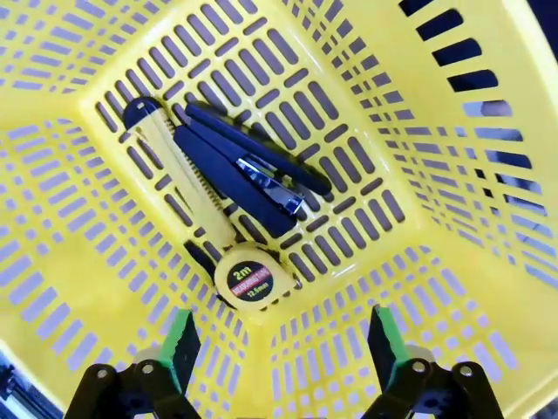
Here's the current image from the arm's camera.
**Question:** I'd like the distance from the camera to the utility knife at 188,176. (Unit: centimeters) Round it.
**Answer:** 25 cm

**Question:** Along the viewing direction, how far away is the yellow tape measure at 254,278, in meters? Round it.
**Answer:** 0.26 m

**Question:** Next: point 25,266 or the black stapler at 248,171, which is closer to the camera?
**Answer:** point 25,266

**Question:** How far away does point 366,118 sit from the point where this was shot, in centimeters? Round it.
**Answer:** 23 cm

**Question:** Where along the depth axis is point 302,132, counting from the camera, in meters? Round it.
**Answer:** 0.24 m

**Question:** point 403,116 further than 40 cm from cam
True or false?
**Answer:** false

